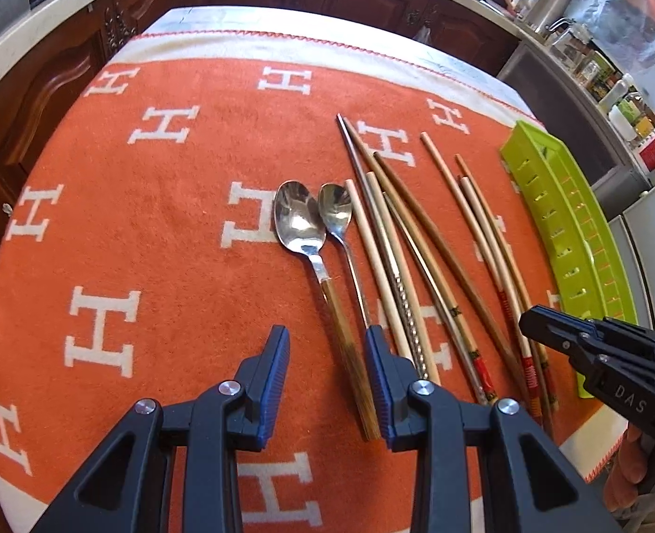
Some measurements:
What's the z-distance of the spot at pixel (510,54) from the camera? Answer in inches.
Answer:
It's about 27.7 inches away.
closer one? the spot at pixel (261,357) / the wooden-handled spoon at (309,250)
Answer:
The closer one is the spot at pixel (261,357).
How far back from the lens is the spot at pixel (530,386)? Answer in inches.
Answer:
Around 5.9 inches.
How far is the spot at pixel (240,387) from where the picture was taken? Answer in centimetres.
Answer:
7.9 centimetres from the camera.
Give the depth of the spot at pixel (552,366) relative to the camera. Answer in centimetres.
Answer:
17.1 centimetres from the camera.
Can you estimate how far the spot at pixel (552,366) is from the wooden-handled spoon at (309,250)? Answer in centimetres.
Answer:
Roughly 21.1 centimetres.
